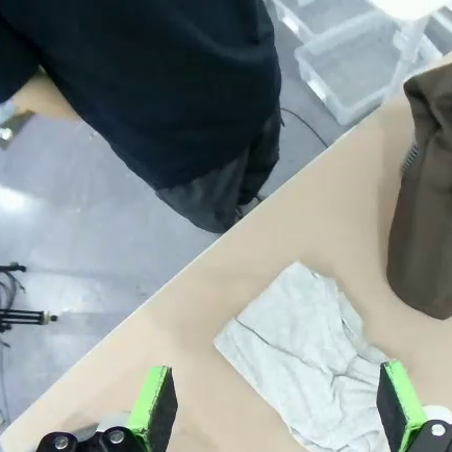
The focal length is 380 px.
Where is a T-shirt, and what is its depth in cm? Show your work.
Pixel: (299, 365)
Edges: (279, 414), (372, 345)
Apparent size = √((372 - 279)² + (414 - 345)²) = 116 px
Real size ≈ 16.4 cm
Distance = focal length × real size / apparent size = 380 × 16.4 / 116 = 53.7 cm
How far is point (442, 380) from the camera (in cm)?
50.4
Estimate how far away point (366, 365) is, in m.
0.494
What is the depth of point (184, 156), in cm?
58.0
